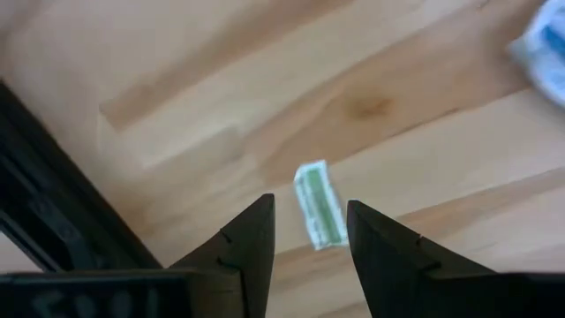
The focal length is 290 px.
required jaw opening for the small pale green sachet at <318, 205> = 2.3 centimeters
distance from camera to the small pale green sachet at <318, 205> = 16.7 centimeters
